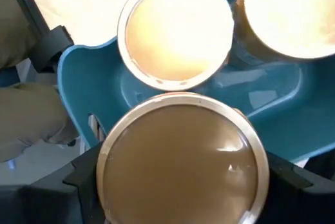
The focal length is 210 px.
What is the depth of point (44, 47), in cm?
23.7
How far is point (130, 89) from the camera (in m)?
0.23
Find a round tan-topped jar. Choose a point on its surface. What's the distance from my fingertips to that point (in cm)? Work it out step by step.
Where the fingertips would meet: pixel (176, 144), depth ≈ 10.9 cm
Round tan-topped jar: pixel (184, 159), depth ≈ 7.7 cm
Forward = object depth - fingertip depth = 7.7 - 10.9 = -3.2 cm
Right of the fingertips ≈ 0.0 cm
Down from the fingertips ≈ 0.0 cm
Total distance = sqrt(forward^2 + right^2 + down^2) = sqrt((-3.2)^2 + 0.0^2 + 0.0^2) = 3.2 cm
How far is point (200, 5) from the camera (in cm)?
10.3
